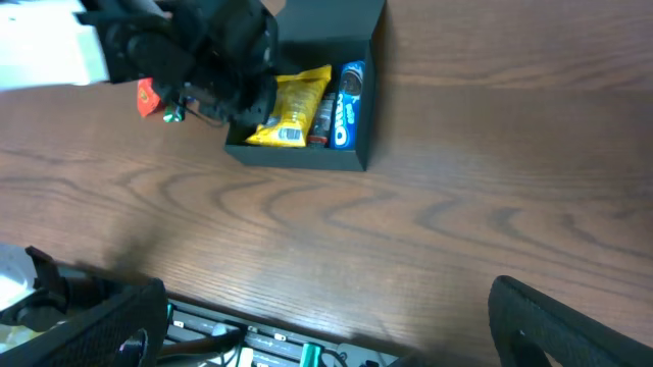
Let me know the depth of pixel (468, 17). [cm] Answer: 53.6 centimeters
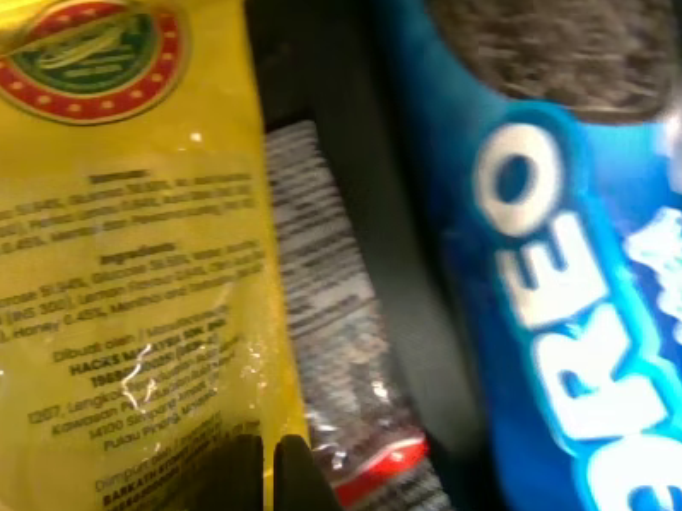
Let me know the depth of pixel (72, 117). [cm] Answer: 7.6 centimeters
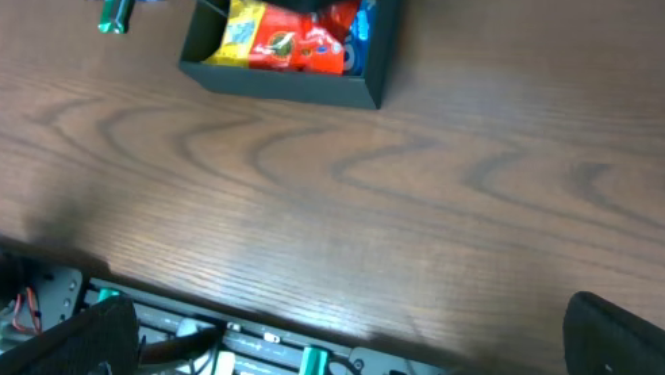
Let me know the depth of pixel (16, 165). [cm] Answer: 56.9 centimeters
